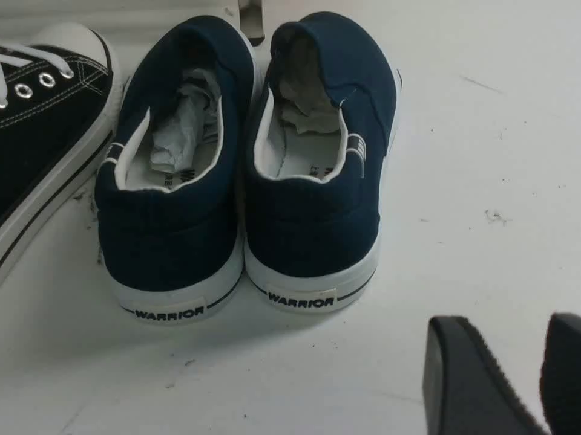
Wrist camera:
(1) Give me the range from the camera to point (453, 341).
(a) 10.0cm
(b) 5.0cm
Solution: a
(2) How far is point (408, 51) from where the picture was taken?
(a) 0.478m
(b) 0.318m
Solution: a
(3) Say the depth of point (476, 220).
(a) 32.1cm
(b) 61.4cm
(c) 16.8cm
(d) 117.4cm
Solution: a
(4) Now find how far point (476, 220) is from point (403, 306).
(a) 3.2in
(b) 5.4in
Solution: a
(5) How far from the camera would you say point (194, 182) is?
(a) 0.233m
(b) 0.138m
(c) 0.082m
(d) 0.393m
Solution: a
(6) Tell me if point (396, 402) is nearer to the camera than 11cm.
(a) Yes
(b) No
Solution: b
